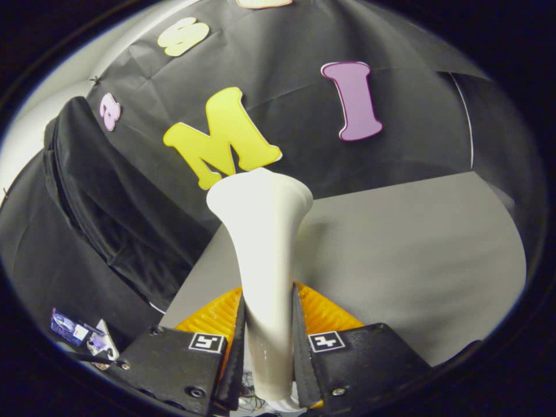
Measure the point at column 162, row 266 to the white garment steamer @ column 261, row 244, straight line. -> 0.262 m
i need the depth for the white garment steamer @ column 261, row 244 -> 0.130 m
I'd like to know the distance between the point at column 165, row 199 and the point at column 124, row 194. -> 0.080 m
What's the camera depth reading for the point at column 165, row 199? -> 0.296 m
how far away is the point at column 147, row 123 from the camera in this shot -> 0.500 m
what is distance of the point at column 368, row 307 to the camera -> 0.151 m
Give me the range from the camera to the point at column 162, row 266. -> 0.280 m
